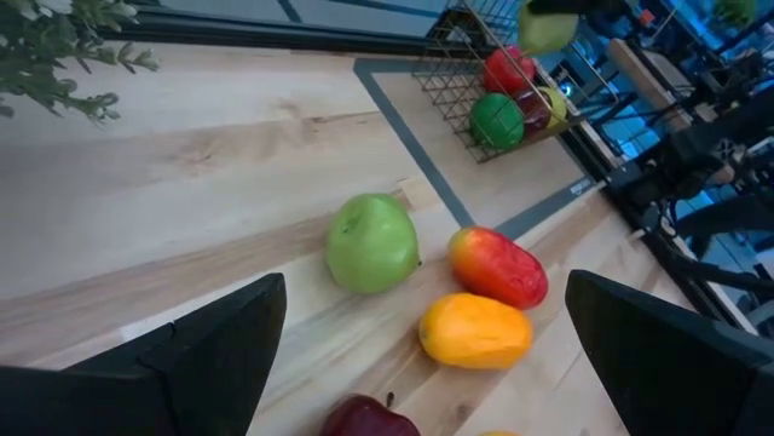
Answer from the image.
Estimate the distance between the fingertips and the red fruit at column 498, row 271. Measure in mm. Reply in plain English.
Straight-line range from the fingertips to the red fruit at column 498, row 271: 260 mm.
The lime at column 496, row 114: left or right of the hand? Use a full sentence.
From the hand's current position, the lime at column 496, row 114 is to the right.
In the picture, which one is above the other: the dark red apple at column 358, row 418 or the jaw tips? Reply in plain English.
In the picture, the jaw tips are above the dark red apple at column 358, row 418.
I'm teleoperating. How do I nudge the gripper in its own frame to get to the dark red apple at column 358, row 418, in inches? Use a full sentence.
The fingertips will meet the dark red apple at column 358, row 418 after a gripper-frame move of 1.1 in to the left, 4.7 in down and 2.7 in forward.
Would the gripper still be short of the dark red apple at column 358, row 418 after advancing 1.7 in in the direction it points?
Yep
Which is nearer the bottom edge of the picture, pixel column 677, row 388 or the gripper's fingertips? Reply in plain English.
Pixel column 677, row 388 is nearer the bottom of the picture than the gripper's fingertips.
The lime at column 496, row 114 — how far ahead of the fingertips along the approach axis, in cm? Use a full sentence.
Projected onto the approach axis, the distance from the fingertips to the lime at column 496, row 114 comes to 42.3 cm.
